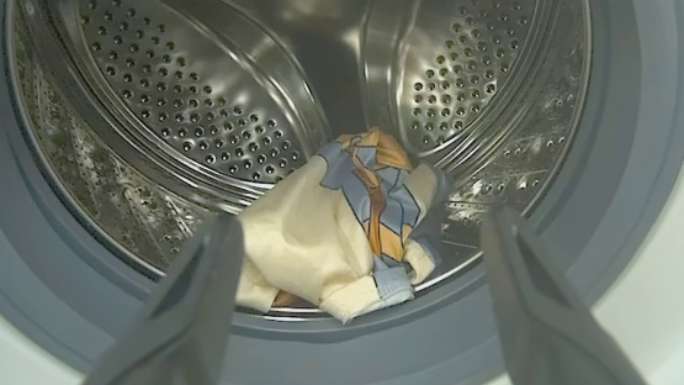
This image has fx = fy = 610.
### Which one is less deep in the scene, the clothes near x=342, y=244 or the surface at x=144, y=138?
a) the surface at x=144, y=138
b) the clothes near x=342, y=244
b

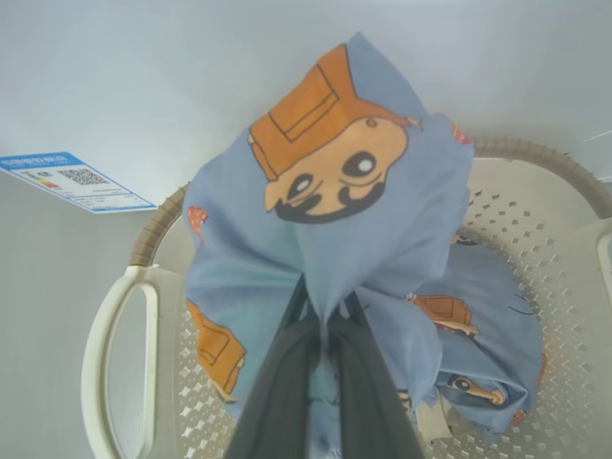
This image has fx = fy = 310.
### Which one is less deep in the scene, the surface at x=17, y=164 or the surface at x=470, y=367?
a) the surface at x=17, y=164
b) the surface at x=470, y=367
b

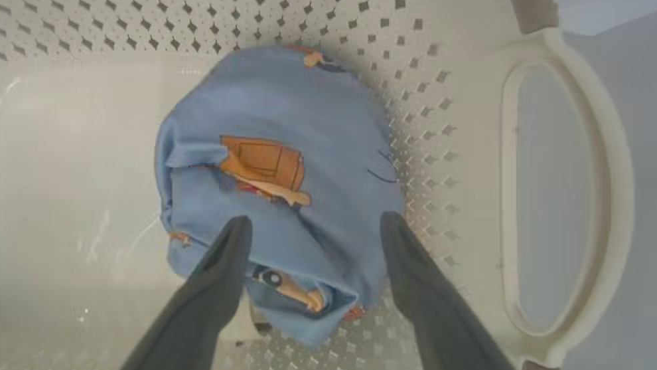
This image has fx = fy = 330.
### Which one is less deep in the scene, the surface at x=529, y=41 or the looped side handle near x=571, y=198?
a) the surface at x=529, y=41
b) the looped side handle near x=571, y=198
a

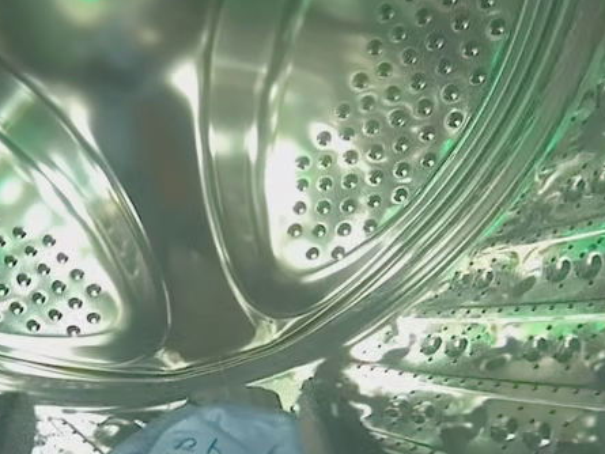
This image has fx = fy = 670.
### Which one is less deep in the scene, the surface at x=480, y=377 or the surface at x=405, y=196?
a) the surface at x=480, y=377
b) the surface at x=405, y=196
a

